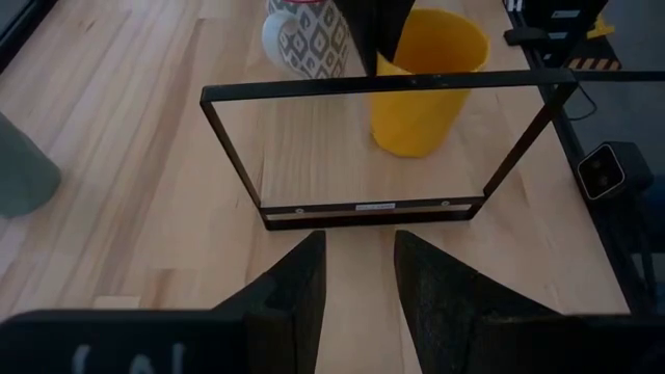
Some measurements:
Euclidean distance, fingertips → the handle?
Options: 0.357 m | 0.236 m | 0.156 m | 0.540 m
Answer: 0.236 m
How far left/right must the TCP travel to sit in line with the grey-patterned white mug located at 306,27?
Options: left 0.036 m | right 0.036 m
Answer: left 0.036 m
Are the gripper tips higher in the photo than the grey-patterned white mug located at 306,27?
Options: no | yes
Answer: no
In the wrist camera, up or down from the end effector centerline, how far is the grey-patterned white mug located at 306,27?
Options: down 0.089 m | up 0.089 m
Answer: up 0.089 m
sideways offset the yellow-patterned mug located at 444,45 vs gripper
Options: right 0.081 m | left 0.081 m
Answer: right 0.081 m
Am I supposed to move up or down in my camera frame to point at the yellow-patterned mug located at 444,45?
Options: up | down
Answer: up
